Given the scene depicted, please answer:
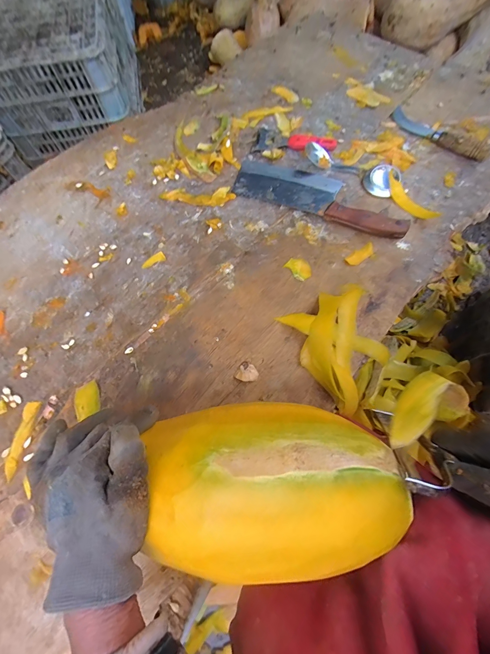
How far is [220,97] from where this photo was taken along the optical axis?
0.542m

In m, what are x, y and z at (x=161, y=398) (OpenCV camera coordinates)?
(-0.108, 0.091, 0.372)

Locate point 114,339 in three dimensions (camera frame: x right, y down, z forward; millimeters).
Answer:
(-181, 17, 401)

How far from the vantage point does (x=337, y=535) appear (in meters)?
0.200

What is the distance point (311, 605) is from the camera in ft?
0.781

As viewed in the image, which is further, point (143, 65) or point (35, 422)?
point (143, 65)

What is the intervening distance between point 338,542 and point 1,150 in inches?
30.44

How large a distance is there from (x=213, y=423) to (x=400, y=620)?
7.50 inches

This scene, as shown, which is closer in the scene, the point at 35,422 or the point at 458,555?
the point at 458,555

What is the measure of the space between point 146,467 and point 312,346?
24.5cm

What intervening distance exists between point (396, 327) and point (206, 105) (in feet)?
1.949

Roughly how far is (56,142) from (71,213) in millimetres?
441

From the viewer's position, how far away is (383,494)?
0.682ft

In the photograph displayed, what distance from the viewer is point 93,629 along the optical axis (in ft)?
0.605

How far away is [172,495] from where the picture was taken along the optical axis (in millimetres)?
210

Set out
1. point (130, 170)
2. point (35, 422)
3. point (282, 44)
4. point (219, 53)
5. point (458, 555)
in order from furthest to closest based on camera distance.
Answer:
point (219, 53)
point (282, 44)
point (130, 170)
point (35, 422)
point (458, 555)

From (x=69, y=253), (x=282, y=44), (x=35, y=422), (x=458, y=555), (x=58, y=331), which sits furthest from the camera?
(x=282, y=44)

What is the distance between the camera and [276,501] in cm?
19.8

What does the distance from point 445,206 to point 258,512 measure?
0.495 metres

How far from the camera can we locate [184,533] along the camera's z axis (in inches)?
8.07

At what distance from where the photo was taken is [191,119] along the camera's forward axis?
20.78 inches

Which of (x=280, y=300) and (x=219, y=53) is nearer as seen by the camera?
(x=280, y=300)

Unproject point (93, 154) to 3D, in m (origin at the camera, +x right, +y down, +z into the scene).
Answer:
(-0.263, -0.297, 0.500)
